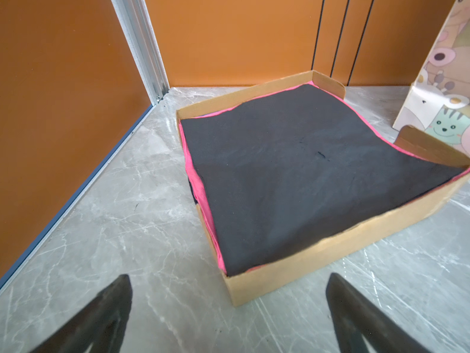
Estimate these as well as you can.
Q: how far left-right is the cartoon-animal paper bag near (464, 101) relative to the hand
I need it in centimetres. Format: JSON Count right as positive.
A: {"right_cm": 24.4}
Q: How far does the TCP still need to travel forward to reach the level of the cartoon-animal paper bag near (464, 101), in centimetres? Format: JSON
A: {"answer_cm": 15.4}
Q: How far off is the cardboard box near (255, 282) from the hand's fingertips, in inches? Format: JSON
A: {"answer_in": 1.7}
